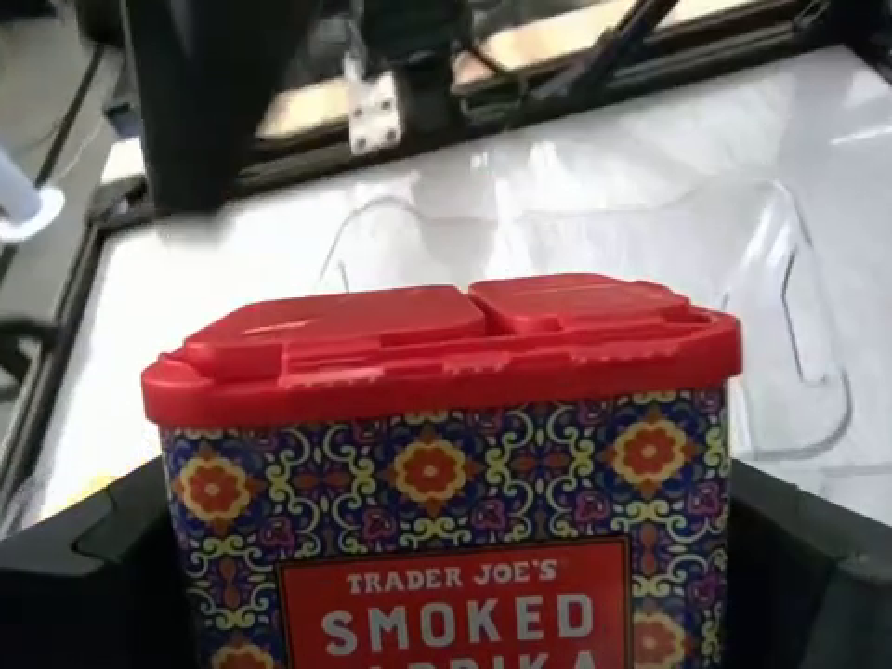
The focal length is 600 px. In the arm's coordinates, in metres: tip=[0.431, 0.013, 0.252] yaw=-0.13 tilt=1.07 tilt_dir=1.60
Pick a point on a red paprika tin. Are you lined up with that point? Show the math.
Red paprika tin: pixel (446, 463)
Going straight down, the gripper lands at: (438, 444)
Gap right in the picture ≈ 0.008 m
Gap up in the picture ≈ -0.026 m
Picture right, in the arm's axes = (cos(yaw), sin(yaw)) = (cos(-0.13), sin(-0.13)) = (0.992, -0.130)
Picture up, in the arm's axes = (-sin(yaw), cos(yaw)) = (0.130, 0.992)
Move = gap right * picture right + gap up * picture up = 0.008 * (0.992, -0.130) + (-0.026) * (0.130, 0.992) = (0.005, -0.027) m
Goal = tip + move = (0.431, 0.013) + (0.005, -0.027) = (0.436, -0.014) m
Distance to move = sqrt(0.005^2 + (-0.027)^2) = 0.027 m
Lined up (within 0.02 m)? 0.027 >= 0.02, so no
